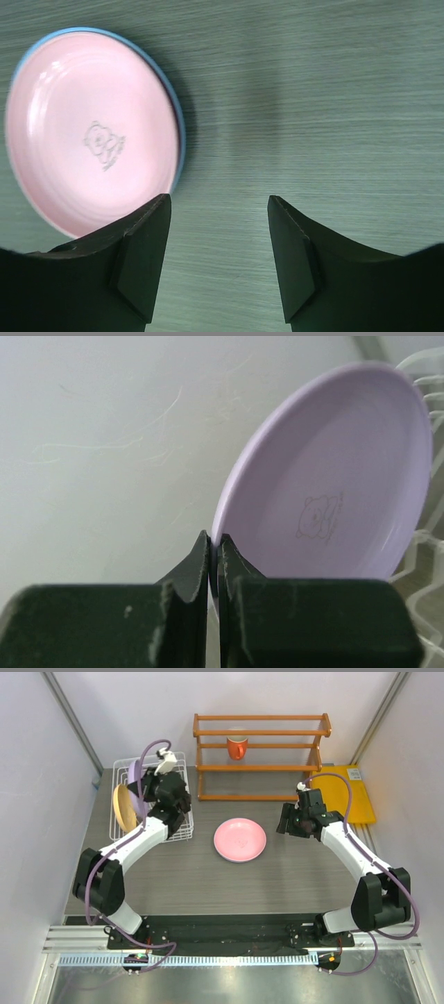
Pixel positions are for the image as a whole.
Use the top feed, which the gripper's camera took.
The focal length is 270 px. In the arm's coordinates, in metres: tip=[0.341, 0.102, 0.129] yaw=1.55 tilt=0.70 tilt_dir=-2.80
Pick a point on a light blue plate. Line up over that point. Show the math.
Light blue plate: at (181, 130)
Where the gripper would land: (253, 160)
Gap right in the image ≈ -0.059 m
Gap up in the image ≈ 0.028 m
Image right, in the arm's axes = (cos(yaw), sin(yaw)) = (cos(1.55), sin(1.55)) = (0.021, 1.000)
Image up, in the arm's axes = (-sin(yaw), cos(yaw)) = (-1.000, 0.021)
Move = gap right × image right + gap up × image up = -0.059 × (0.021, 1.000) + 0.028 × (-1.000, 0.021) = (-0.029, -0.058) m
Goal = tip + move = (0.341, 0.102) + (-0.029, -0.058) = (0.312, 0.044) m
Distance to move = √((-0.029)² + (-0.058)²) = 0.065 m
Lined up before the move (within 0.02 m)? 0.065 ≥ 0.02, so no
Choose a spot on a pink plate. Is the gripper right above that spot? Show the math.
Pink plate: at (90, 131)
Where the gripper would land: (253, 160)
Gap right in the image ≈ -0.165 m
Gap up in the image ≈ 0.023 m
Image right, in the arm's axes = (cos(yaw), sin(yaw)) = (cos(1.55), sin(1.55)) = (0.021, 1.000)
Image up, in the arm's axes = (-sin(yaw), cos(yaw)) = (-1.000, 0.021)
Move = gap right × image right + gap up × image up = -0.165 × (0.021, 1.000) + 0.023 × (-1.000, 0.021) = (-0.026, -0.165) m
Goal = tip + move = (0.341, 0.102) + (-0.026, -0.165) = (0.315, -0.063) m
Distance to move = √((-0.026)² + (-0.165)²) = 0.167 m
Lined up (within 0.02 m)? 0.167 ≥ 0.02, so no
